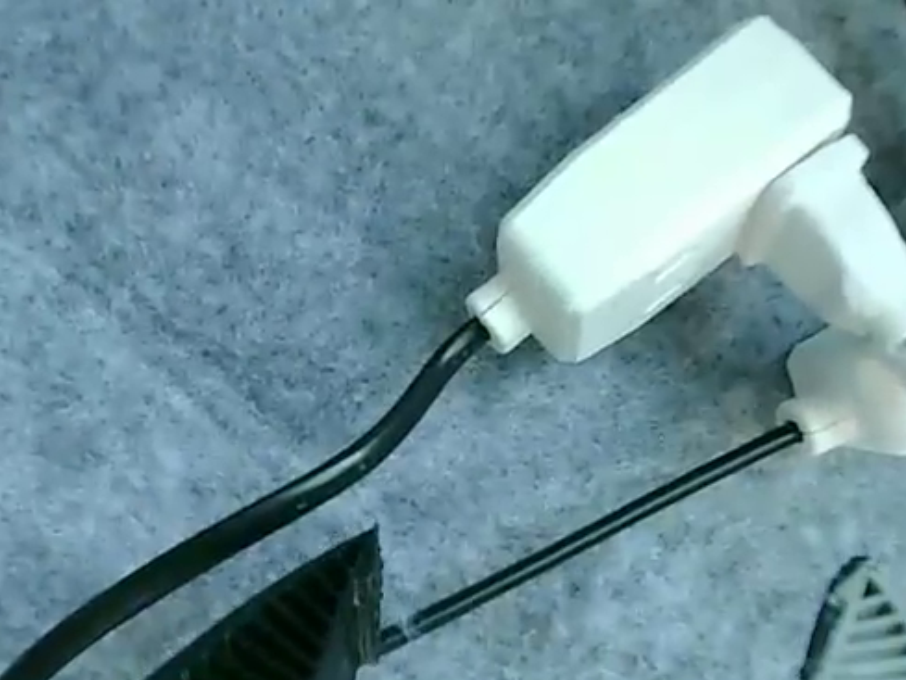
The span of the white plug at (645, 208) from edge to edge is 2.6 centimeters.
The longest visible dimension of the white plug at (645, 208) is 5.7 centimeters.
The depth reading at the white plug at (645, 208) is 11.3 centimeters.
